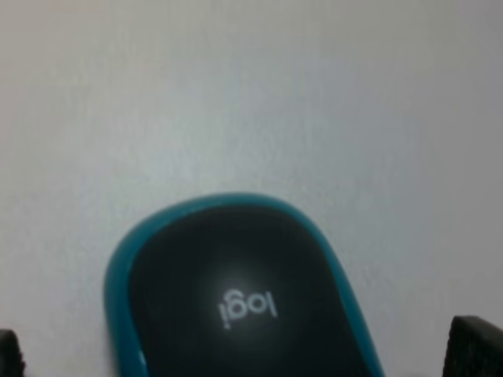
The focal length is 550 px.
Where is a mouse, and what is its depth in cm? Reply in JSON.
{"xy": [239, 336], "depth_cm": 10.7}
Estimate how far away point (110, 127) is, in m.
0.16
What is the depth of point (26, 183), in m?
0.15
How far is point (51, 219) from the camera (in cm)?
14.8
